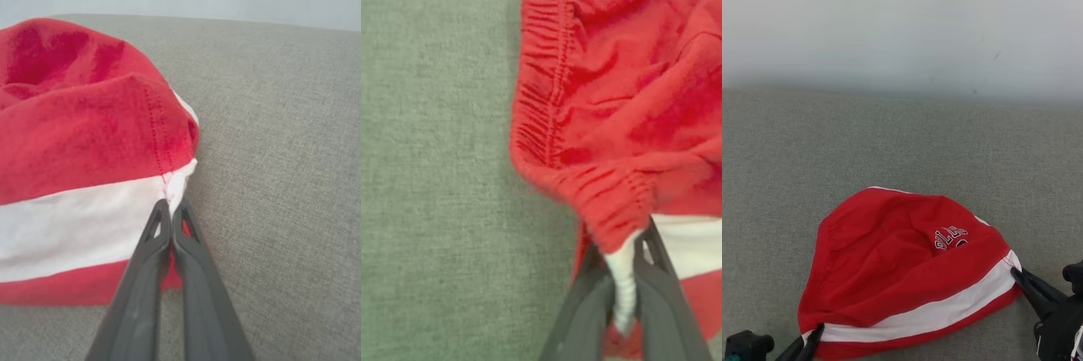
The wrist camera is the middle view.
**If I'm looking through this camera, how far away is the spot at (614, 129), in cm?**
Approximately 14.6cm.

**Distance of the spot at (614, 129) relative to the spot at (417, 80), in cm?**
Approximately 9.0cm.

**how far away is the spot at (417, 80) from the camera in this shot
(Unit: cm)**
Approximately 16.9cm.

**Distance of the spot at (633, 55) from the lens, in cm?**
Approximately 17.8cm.

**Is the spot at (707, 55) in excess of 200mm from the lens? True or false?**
False.

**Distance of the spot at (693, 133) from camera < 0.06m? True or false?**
False.

